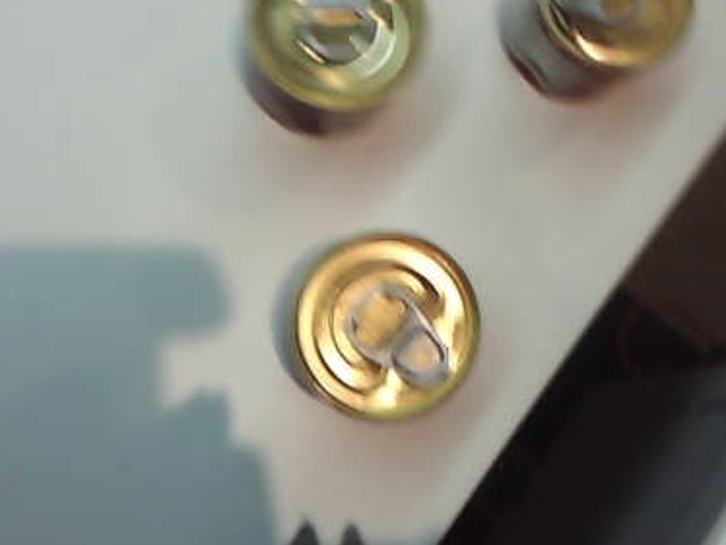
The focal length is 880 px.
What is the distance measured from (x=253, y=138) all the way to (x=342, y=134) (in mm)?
29

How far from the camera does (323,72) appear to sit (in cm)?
25.5

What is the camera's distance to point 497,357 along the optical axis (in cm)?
29.2

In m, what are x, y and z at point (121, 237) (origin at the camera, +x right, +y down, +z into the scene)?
(-0.074, -0.011, 0.277)

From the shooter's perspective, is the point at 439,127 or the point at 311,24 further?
the point at 439,127

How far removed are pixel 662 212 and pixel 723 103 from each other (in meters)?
0.05

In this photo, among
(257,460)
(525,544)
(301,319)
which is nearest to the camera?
(301,319)

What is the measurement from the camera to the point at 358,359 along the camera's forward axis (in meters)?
0.25

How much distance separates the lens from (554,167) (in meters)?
0.30

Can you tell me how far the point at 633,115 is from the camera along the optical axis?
311 millimetres

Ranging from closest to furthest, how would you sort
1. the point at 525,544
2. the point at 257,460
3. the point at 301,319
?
1. the point at 301,319
2. the point at 257,460
3. the point at 525,544

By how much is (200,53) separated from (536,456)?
74.3 cm

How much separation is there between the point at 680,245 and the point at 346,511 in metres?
0.91

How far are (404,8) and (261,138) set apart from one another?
6.4 cm

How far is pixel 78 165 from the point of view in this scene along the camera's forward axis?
0.28 m

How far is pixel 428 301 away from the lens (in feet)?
0.83

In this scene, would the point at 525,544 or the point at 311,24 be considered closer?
the point at 311,24

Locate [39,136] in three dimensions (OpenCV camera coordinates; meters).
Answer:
(-0.100, -0.042, 0.277)

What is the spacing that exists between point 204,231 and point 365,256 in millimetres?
59

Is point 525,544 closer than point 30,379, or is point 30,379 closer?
point 30,379

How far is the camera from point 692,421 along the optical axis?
2.147 feet

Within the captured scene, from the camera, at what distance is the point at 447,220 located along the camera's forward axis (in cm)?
29.4

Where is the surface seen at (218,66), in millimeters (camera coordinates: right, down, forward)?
(-47, -68, 288)
